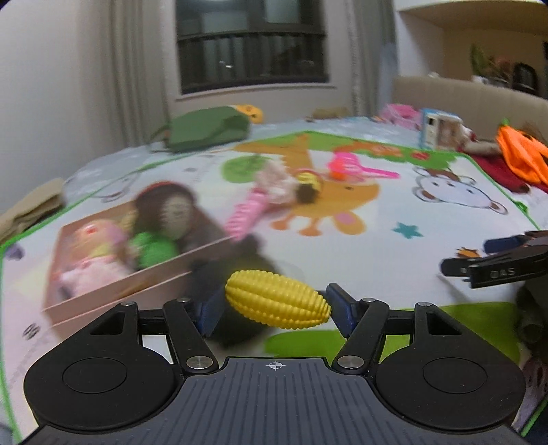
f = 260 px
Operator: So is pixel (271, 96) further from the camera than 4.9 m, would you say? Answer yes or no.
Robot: no
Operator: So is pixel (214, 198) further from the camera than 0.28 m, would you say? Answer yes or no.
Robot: yes
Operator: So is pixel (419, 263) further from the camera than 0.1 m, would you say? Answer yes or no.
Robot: yes
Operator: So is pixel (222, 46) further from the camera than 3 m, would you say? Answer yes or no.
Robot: no
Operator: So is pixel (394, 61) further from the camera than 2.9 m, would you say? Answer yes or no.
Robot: no
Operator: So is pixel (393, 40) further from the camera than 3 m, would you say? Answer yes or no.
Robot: no
